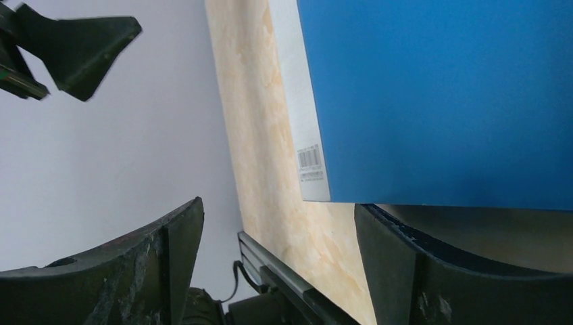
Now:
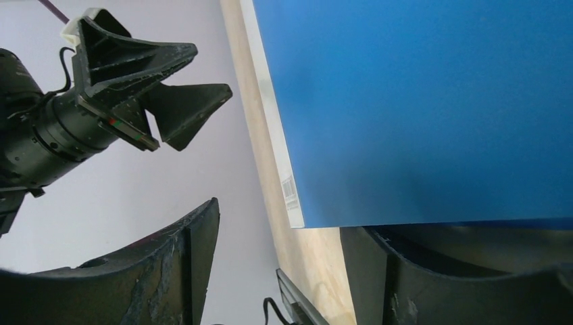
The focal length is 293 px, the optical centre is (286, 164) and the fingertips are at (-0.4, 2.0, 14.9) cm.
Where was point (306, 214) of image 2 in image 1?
[334, 187]
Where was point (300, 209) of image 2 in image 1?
[326, 182]
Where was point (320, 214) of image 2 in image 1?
[351, 188]
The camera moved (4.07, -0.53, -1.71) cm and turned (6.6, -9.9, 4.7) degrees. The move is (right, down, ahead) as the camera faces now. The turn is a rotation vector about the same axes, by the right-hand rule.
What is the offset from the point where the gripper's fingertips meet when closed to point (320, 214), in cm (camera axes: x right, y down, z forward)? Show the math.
Match in image 1: (351, 188)
Lens distortion: small
Corrected for the turn = (351, 188) rotated by (-6.6, 9.9, -4.7) degrees = (412, 217)
Disparity in x = 412 - 320 = 92 px
Pixels from centre = 412 - 286 = 126 px
Depth = (focal length * move right - pixels from centre * move ahead) / disparity = (293 * 4.07 - 126 * (-1.71)) / 92 = (1192.51 - (-215.46)) / 92 = 1407.97 / 92 = 15.3 cm
Right of the camera = (x - centre x) * depth / focal length = (320 - 286) * 15.3 / 293 = 1.8 cm
Down from the camera = (y - centre y) * depth / focal length = (214 - 164) * 15.3 / 293 = 2.6 cm
From the fingertips = (right, down, depth) - fingertips = (1.8, 2.6, 15.3) - (-0.4, 2.0, 14.9) = (2.2, 0.6, 0.4) cm
Between the fingers? maybe
